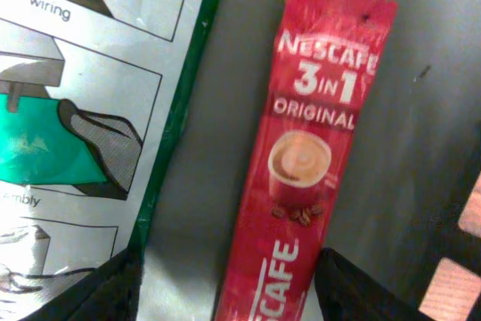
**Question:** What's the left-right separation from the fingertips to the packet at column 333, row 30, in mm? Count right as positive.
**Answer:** 30

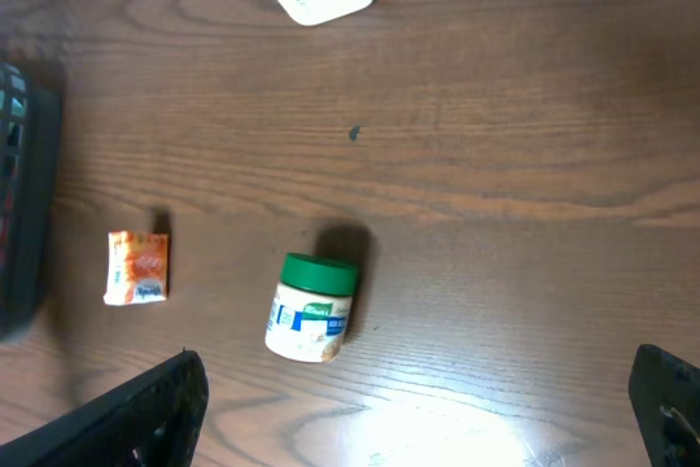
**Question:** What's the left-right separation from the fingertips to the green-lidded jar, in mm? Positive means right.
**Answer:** -78

